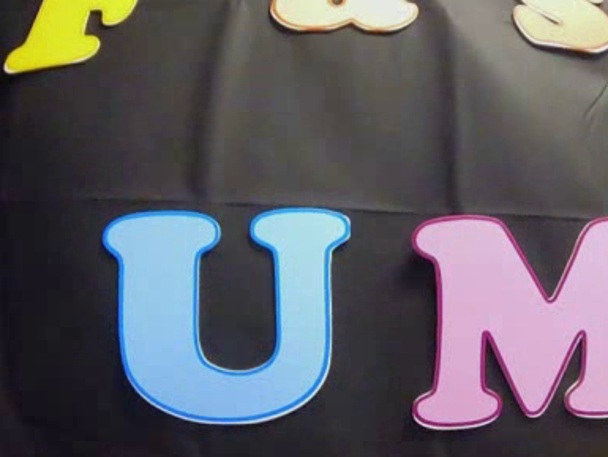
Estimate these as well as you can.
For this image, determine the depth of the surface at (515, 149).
Around 66.7 centimetres.
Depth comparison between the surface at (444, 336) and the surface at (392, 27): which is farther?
The surface at (392, 27).
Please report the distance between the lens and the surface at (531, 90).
Around 68.3 centimetres.
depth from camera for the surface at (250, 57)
Around 72.8 centimetres.
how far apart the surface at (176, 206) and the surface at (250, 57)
Around 27.7 centimetres.
